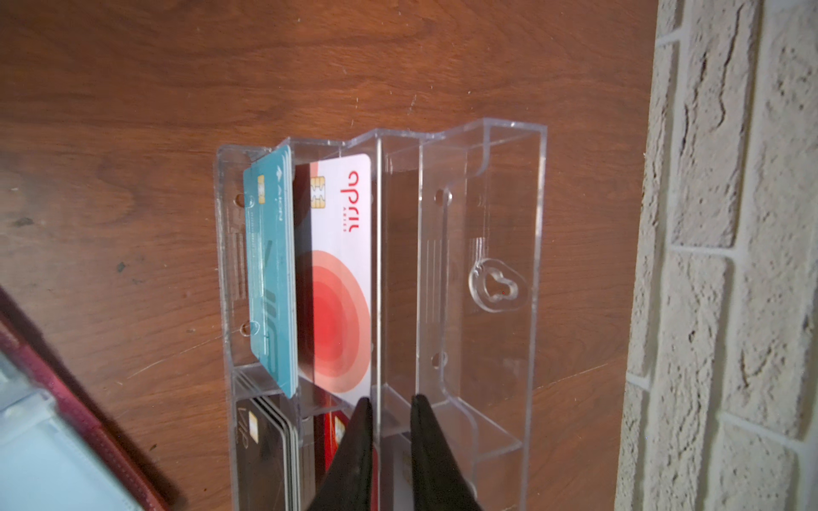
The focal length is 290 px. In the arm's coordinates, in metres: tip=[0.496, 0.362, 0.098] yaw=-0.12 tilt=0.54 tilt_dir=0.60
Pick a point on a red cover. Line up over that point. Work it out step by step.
Red cover: pixel (78, 416)
Going straight down, the gripper lands at: (330, 324)
Offset right in the image ≈ -0.111 m
Offset up in the image ≈ -0.021 m
Image right, in the arm's axes = (cos(yaw), sin(yaw)) = (cos(-0.12), sin(-0.12)) = (0.993, -0.120)
Image up, in the arm's axes = (-sin(yaw), cos(yaw)) = (0.120, 0.993)
Move = offset right × image right + offset up × image up = -0.111 × (0.993, -0.120) + (-0.021) × (0.120, 0.993) = (-0.113, -0.008) m
Goal = tip + move = (0.496, 0.362) + (-0.113, -0.008) = (0.383, 0.354) m
Distance to move = √((-0.113)² + (-0.008)²) = 0.113 m
Already lined up (within 0.02 m)? 0.113 ≥ 0.02, so no
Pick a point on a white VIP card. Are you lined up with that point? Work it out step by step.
White VIP card: pixel (333, 183)
Going straight down, the gripper lands at: (330, 324)
Offset right in the image ≈ -0.010 m
Offset up in the image ≈ 0.070 m
Image right, in the arm's axes = (cos(yaw), sin(yaw)) = (cos(-0.12), sin(-0.12)) = (0.993, -0.120)
Image up, in the arm's axes = (-sin(yaw), cos(yaw)) = (0.120, 0.993)
Move = offset right × image right + offset up × image up = -0.010 × (0.993, -0.120) + 0.070 × (0.120, 0.993) = (-0.002, 0.071) m
Goal = tip + move = (0.496, 0.362) + (-0.002, 0.071) = (0.494, 0.433) m
Distance to move = √((-0.002)² + 0.071²) = 0.071 m
Lined up (within 0.02 m)? 0.071 ≥ 0.02, so no
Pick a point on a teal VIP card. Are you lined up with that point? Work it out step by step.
Teal VIP card: pixel (268, 178)
Going straight down, the gripper lands at: (330, 324)
Offset right in the image ≈ -0.031 m
Offset up in the image ≈ 0.073 m
Image right, in the arm's axes = (cos(yaw), sin(yaw)) = (cos(-0.12), sin(-0.12)) = (0.993, -0.120)
Image up, in the arm's axes = (-sin(yaw), cos(yaw)) = (0.120, 0.993)
Move = offset right × image right + offset up × image up = -0.031 × (0.993, -0.120) + 0.073 × (0.120, 0.993) = (-0.022, 0.076) m
Goal = tip + move = (0.496, 0.362) + (-0.022, 0.076) = (0.474, 0.438) m
Distance to move = √((-0.022)² + 0.076²) = 0.079 m
Lined up (within 0.02 m)? 0.079 ≥ 0.02, so no
